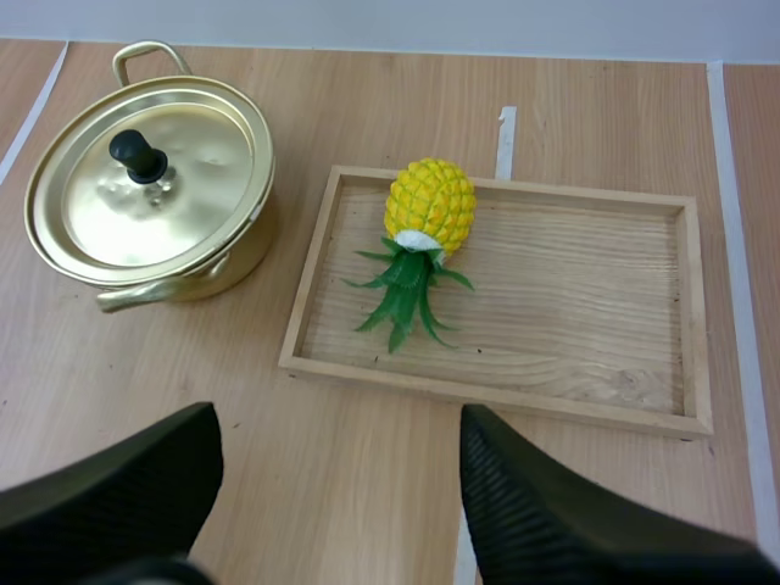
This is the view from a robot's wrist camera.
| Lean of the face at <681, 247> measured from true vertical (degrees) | 14 |
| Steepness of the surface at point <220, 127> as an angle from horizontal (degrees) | 7 |
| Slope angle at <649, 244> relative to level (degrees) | 1 |
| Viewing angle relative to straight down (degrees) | 23 |
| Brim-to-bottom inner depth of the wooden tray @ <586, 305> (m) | 0.016 |
